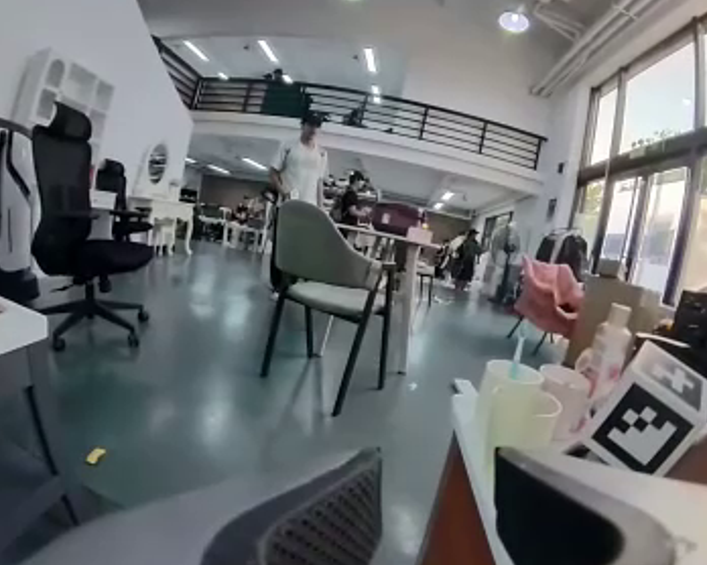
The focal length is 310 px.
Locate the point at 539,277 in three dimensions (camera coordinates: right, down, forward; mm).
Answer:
(1819, -66, 2661)

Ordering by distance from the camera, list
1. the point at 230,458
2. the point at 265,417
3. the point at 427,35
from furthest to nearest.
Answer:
the point at 427,35, the point at 265,417, the point at 230,458

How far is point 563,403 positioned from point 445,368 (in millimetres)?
1561

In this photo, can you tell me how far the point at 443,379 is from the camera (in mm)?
1681

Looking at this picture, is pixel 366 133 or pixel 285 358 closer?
pixel 285 358

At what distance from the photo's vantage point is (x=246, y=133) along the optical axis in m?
6.312

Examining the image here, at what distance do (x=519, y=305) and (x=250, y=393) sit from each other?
2.478m

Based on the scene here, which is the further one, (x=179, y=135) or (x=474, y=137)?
(x=474, y=137)

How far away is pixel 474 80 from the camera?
18.175ft

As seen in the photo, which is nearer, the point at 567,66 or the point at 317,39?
the point at 567,66

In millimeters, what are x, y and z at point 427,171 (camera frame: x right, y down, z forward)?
(1574, -2511, 6552)

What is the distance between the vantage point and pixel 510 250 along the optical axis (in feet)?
17.162

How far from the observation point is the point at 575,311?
236.9 cm

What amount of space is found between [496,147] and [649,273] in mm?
4183

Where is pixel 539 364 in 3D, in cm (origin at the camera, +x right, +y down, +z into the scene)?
(145.6, 66.7, 208.7)

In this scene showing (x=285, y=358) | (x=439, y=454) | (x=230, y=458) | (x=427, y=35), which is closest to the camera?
(x=230, y=458)

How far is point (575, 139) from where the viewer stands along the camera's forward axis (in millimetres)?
4415

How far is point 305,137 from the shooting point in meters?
2.999

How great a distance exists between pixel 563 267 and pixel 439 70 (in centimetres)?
525.4

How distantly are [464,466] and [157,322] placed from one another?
6.989ft

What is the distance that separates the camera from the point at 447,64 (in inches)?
219.01

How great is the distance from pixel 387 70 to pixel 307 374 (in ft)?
24.012

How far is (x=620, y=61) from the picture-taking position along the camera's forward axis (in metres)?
3.210
